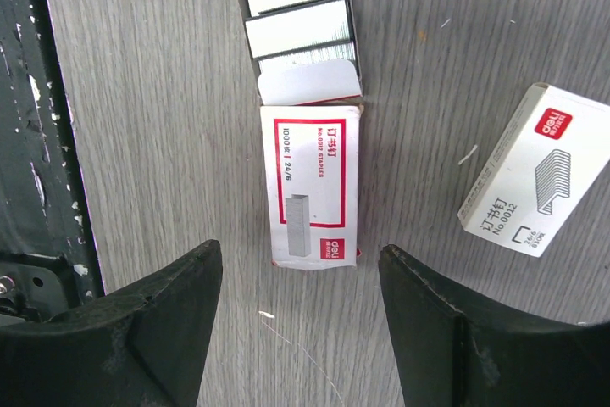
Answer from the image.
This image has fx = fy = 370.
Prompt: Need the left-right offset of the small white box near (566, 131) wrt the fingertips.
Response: 8.7 cm to the right

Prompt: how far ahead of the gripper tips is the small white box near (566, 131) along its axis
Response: approx. 1.2 cm

